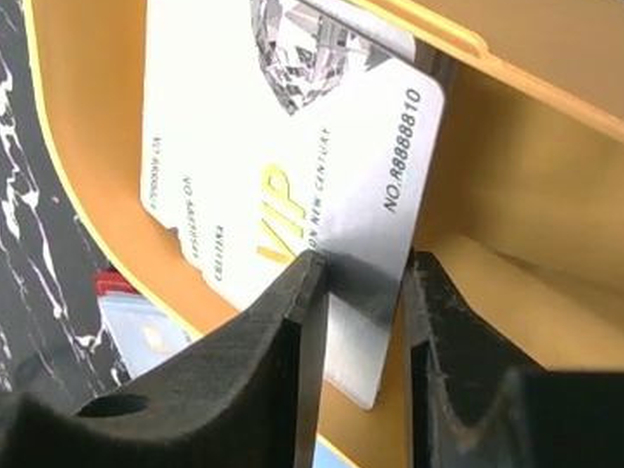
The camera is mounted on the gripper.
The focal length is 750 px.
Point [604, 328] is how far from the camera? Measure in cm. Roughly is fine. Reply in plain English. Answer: In this image, the depth of point [604, 328] is roughly 14 cm.
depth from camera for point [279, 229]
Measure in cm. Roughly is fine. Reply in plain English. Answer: Along the camera's viewing axis, point [279, 229] is 16 cm out.
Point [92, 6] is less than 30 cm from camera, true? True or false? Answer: true
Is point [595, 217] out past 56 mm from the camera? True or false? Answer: true
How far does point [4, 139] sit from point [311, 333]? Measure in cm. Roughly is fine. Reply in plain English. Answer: Point [4, 139] lies at a distance from point [311, 333] of about 25 cm.
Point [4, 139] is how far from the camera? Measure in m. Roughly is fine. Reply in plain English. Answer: The range from the camera to point [4, 139] is 0.32 m.
